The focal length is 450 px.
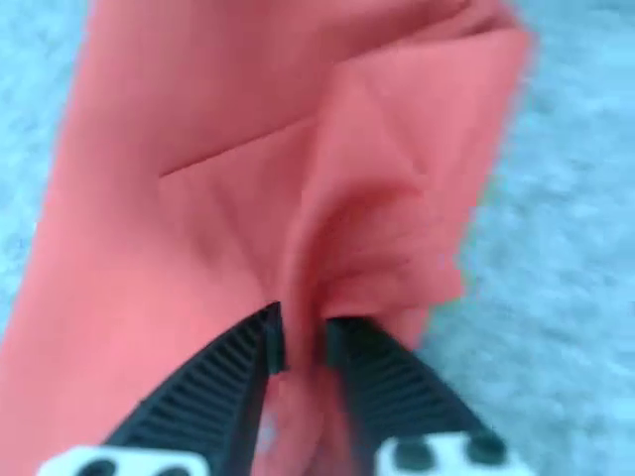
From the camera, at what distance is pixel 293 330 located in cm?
13.3

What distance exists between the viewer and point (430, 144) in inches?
4.87

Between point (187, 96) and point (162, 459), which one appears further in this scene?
point (187, 96)

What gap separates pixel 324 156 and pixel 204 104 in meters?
0.039

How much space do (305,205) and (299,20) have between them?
0.168 ft

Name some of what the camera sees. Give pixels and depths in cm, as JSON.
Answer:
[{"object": "red shirt", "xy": [249, 198], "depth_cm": 13.6}]

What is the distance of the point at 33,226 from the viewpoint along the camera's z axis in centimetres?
15.6

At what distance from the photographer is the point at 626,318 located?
0.135 metres

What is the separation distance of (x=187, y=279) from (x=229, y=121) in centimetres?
5.2

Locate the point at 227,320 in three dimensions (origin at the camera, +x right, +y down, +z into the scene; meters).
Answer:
(-0.028, 0.026, 0.144)

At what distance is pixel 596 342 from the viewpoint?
13.8 centimetres

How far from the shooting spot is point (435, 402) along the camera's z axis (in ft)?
0.297

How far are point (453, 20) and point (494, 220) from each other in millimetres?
58

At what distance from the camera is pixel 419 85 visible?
121 mm

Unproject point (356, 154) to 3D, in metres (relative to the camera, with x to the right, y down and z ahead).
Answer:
(0.012, -0.024, 0.126)

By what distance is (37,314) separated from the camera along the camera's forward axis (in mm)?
154

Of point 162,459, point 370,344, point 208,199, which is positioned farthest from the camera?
point 208,199

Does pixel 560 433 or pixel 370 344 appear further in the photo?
pixel 560 433
